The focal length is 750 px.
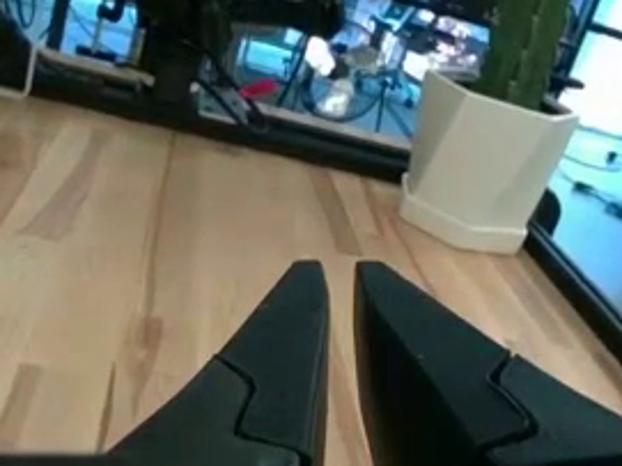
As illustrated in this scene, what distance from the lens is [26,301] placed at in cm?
40.7

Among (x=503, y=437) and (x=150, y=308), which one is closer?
(x=503, y=437)

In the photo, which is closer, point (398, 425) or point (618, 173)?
point (398, 425)

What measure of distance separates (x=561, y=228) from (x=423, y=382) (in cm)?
388.1

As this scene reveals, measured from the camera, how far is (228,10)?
0.712m

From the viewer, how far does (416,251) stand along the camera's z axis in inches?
25.21

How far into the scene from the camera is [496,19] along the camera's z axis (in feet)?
2.159

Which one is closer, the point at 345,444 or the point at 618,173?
the point at 345,444

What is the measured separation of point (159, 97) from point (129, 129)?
2.05 inches

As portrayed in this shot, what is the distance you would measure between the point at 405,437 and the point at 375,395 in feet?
0.038

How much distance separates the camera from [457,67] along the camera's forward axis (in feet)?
2.362

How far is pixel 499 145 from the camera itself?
0.636 metres

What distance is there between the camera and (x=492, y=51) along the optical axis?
66.4 cm

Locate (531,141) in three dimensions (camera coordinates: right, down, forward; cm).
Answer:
(18.6, -7.8, 63.4)

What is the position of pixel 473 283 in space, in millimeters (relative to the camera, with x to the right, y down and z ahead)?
(132, 40, 616)

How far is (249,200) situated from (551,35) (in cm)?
30.0

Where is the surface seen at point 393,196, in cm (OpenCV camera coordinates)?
(8.3, -3.8, 75.7)

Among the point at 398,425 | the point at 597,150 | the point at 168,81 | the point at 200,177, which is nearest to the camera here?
the point at 398,425

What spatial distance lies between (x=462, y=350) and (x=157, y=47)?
686mm

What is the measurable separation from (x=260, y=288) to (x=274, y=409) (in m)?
0.440

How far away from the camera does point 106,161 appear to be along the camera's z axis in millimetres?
617

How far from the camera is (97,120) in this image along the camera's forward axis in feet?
2.309

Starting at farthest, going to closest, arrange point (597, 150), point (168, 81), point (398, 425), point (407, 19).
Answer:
1. point (597, 150)
2. point (407, 19)
3. point (168, 81)
4. point (398, 425)
